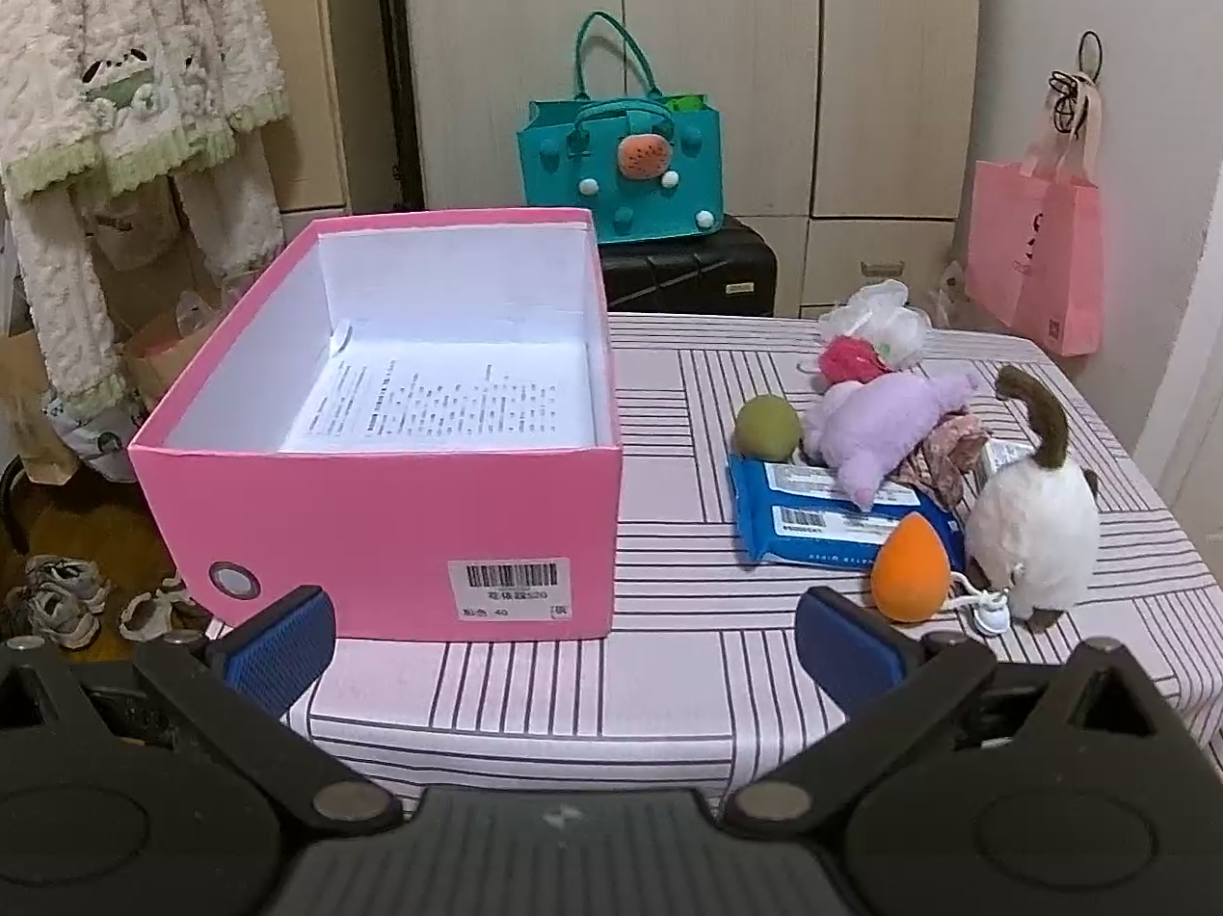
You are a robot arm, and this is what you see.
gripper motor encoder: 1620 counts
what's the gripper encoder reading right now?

The gripper motor encoder reads 1620 counts.

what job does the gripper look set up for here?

probably putting the small items in the box

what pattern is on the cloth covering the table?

dark stripes in blocks running different directions

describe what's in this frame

A two-jaw gripper faces a table with an open pink box on the left and a pile of plush toys, a wipes pack and other small items on the right, with bags and clothes hanging around the room.

How far into the scene is the thing at pixel <454, 409>, counting from the camera?

It's about 475 millimetres away.

